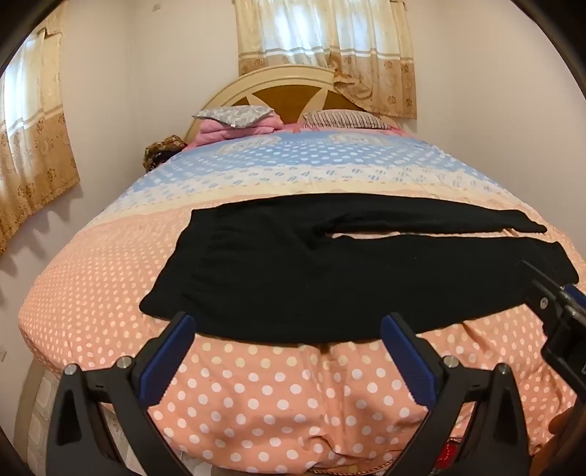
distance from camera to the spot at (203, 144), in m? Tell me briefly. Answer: Looking through the camera, the spot at (203, 144) is about 1.30 m away.
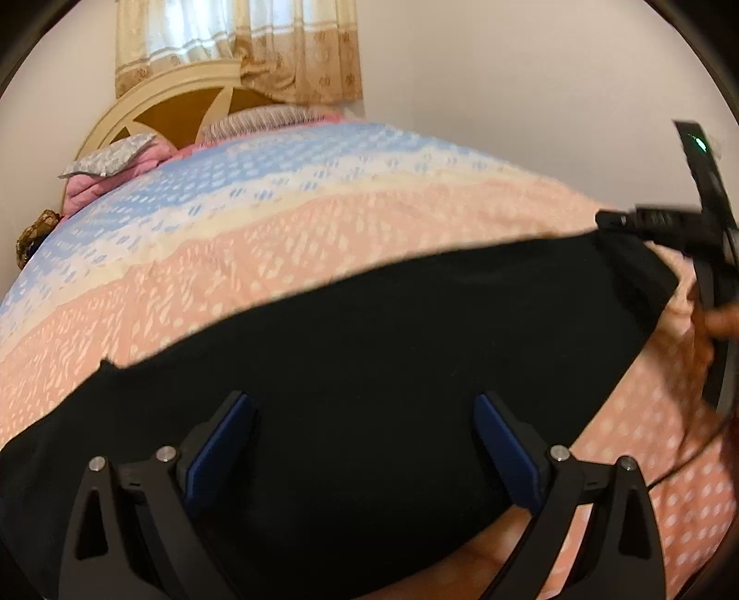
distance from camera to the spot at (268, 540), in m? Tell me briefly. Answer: Looking through the camera, the spot at (268, 540) is about 0.08 m away.
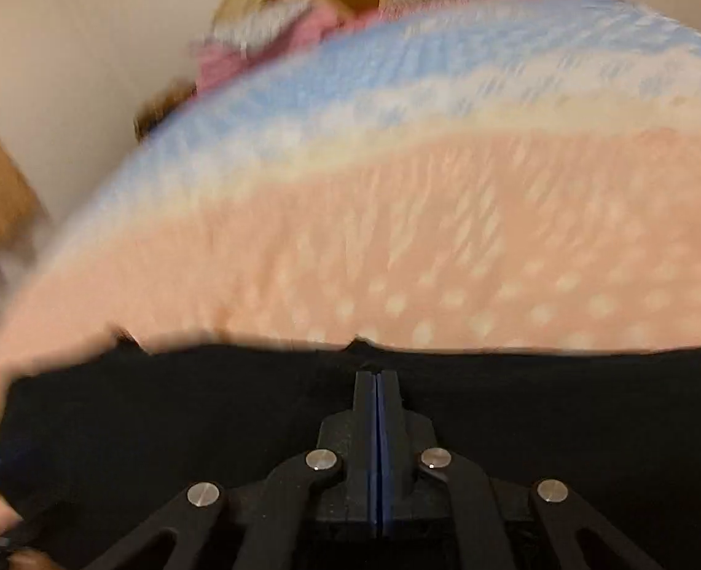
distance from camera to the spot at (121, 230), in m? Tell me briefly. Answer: Looking through the camera, the spot at (121, 230) is about 0.46 m away.
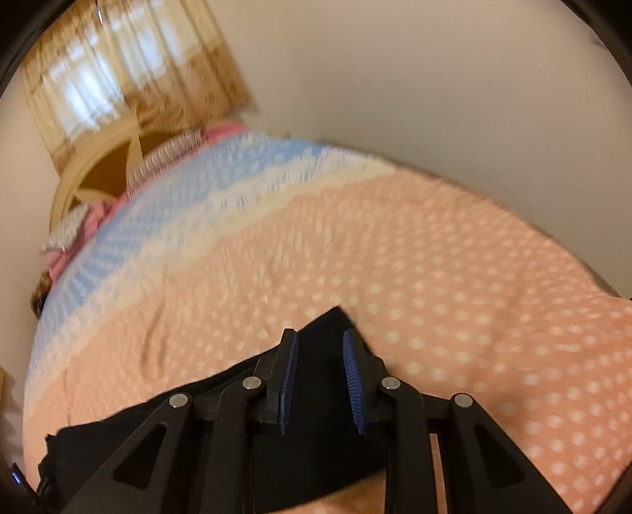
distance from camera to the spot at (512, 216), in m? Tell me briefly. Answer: Looking through the camera, the spot at (512, 216) is about 0.24 m away.
